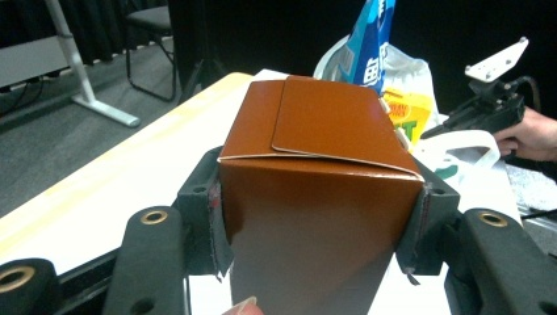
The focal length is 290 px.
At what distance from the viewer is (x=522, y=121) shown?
0.40m

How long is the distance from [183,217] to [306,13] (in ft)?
4.36

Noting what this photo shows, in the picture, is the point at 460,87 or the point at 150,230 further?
the point at 460,87

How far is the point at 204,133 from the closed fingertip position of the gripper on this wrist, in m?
0.38

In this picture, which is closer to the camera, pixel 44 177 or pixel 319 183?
pixel 319 183

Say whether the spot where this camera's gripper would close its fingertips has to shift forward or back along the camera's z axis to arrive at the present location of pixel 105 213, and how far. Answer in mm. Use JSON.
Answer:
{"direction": "forward", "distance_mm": 220}

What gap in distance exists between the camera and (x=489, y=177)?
0.43 meters

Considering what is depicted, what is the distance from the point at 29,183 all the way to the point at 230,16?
1.16m

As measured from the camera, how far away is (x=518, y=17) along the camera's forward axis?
89.1cm

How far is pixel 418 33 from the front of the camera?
1046 mm

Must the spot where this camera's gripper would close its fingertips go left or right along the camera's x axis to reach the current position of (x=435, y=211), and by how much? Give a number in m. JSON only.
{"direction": "right", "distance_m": 0.031}

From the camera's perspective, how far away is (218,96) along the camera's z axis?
1.987ft

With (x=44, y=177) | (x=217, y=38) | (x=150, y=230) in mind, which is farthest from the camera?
(x=217, y=38)

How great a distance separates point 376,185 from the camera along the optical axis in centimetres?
7.3

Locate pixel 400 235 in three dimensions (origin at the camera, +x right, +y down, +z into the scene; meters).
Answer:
(0.035, 0.022, 0.081)

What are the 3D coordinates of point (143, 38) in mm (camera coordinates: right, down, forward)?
(-1130, -1001, 2377)

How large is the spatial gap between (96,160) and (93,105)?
142.2cm

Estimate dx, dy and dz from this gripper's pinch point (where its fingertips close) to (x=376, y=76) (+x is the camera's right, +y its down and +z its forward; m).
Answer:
(0.115, -0.111, 0.249)

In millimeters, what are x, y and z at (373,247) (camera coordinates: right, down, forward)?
(28, 26, 84)

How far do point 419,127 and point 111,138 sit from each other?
4.853ft

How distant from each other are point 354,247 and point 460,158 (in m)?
0.47

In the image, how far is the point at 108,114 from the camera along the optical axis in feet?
5.08

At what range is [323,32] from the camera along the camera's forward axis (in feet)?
4.04

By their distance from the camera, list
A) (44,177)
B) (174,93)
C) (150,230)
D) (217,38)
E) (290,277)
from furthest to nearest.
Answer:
(174,93) → (217,38) → (44,177) → (290,277) → (150,230)

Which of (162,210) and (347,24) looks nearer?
(162,210)

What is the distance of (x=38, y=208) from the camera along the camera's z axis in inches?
13.93

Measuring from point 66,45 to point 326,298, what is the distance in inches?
71.77
